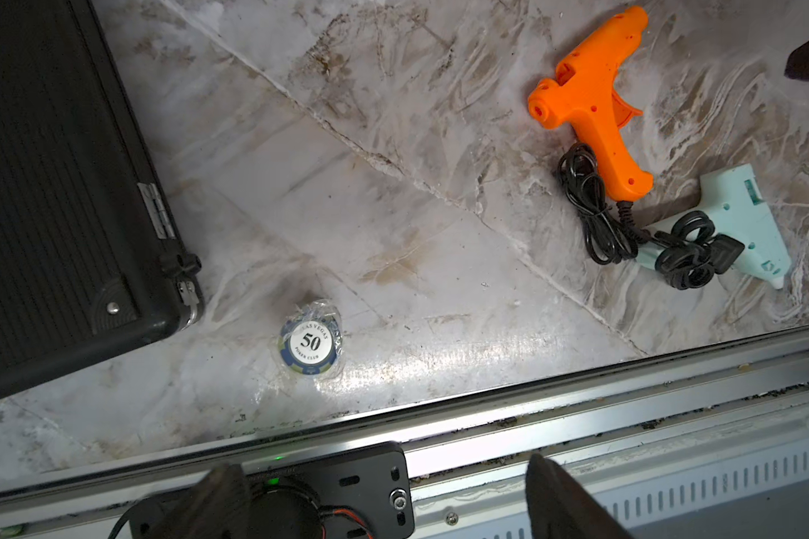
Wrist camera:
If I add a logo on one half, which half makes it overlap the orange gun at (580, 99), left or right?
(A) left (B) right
(B)
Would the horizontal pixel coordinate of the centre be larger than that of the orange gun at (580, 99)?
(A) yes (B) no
(B)
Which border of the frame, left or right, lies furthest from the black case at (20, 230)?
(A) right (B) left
(A)
